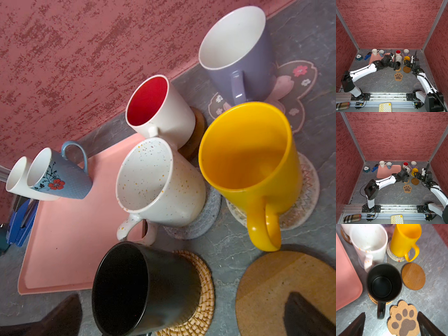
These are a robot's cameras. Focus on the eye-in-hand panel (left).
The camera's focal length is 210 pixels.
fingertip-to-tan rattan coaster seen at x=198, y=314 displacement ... Right: 2.5 cm, down: 15.5 cm, forward: 10.1 cm.
